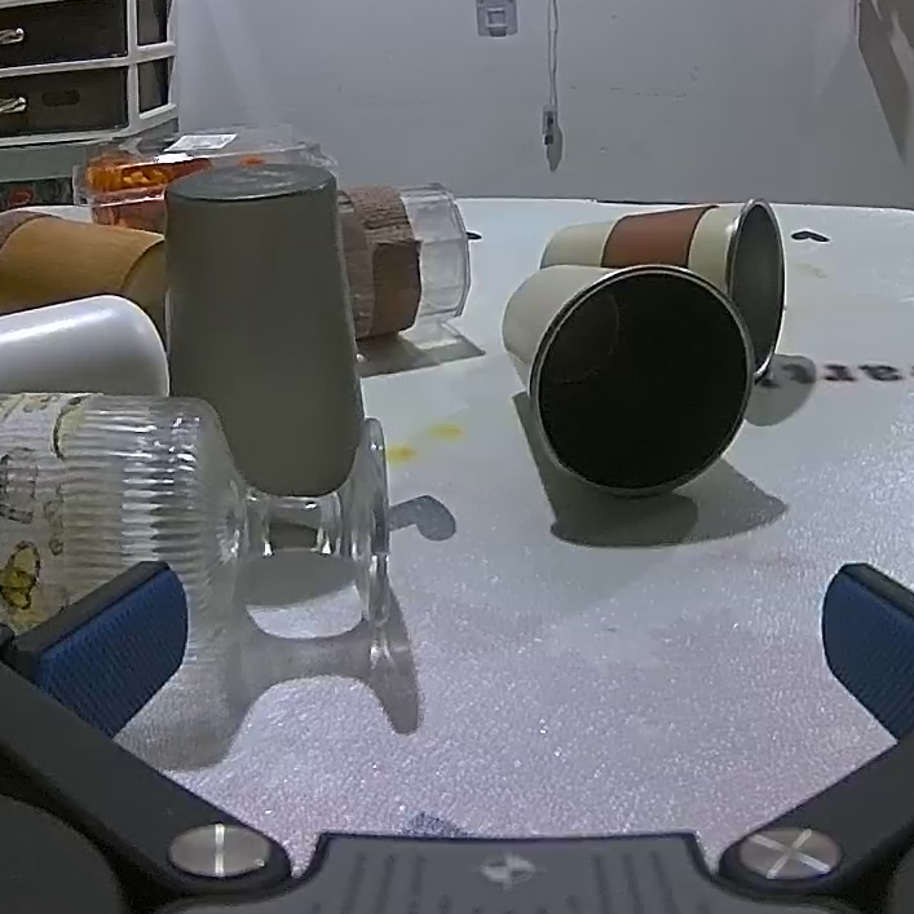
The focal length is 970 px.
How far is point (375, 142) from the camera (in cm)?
135.8
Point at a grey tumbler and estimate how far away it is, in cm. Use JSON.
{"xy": [259, 286], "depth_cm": 30.9}
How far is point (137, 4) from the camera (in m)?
1.125
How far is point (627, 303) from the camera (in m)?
0.331
